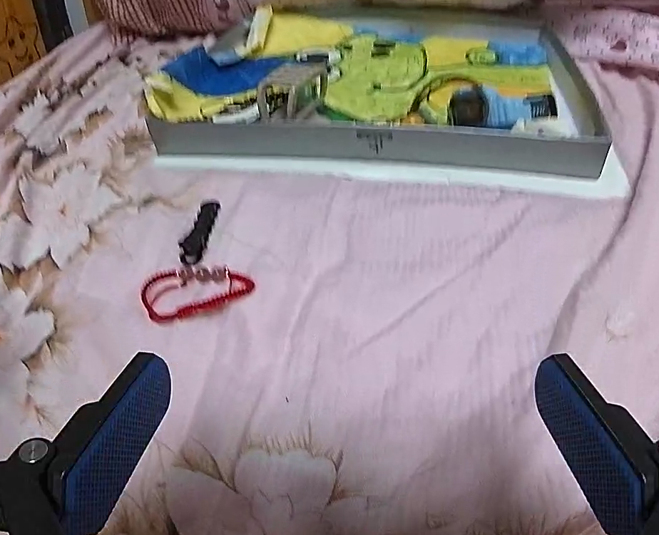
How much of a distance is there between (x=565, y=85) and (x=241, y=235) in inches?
12.20

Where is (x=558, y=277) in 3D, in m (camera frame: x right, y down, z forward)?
(0.119, 0.007, 0.207)

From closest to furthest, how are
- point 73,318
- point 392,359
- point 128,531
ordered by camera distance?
point 128,531
point 392,359
point 73,318

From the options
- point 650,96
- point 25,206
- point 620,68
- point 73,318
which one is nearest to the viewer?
point 73,318

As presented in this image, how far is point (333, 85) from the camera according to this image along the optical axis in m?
0.375

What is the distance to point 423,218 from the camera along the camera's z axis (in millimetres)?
250

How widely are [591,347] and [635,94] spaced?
30.3 cm

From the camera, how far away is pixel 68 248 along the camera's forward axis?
26.1 centimetres

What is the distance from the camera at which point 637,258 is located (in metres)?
0.201

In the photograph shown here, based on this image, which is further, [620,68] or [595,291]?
[620,68]

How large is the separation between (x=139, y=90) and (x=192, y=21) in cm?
14.4

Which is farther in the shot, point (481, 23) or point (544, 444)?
point (481, 23)

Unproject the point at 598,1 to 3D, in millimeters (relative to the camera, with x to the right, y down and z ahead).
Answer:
(301, -294, 356)

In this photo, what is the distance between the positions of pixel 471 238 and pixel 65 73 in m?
0.567

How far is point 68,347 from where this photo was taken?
0.202m

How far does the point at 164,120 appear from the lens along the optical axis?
30.4cm

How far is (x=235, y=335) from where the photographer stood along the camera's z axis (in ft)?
0.677

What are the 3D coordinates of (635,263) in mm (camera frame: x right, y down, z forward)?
(167, 1, 199)

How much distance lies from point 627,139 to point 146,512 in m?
0.392

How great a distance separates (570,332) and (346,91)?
0.278 m

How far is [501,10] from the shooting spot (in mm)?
399

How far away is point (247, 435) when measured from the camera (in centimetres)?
17.1

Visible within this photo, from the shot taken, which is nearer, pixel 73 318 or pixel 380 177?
pixel 73 318
